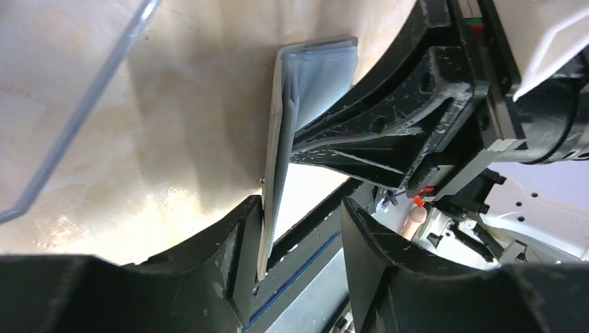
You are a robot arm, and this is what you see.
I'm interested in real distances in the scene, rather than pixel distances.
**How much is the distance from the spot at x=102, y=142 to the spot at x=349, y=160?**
The segment joining the spot at x=102, y=142 and the spot at x=349, y=160 has a length of 5.2 inches.

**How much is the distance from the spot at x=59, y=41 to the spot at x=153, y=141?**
The segment joining the spot at x=59, y=41 and the spot at x=153, y=141 has a length of 2.0 inches.

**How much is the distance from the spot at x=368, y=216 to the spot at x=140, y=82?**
The segment joining the spot at x=368, y=216 and the spot at x=140, y=82 has a length of 4.1 inches.

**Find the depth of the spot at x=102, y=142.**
From where the picture was taken, the spot at x=102, y=142 is about 4.6 inches away.

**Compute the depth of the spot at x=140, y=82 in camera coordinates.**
From the lens, the spot at x=140, y=82 is about 4.7 inches away.

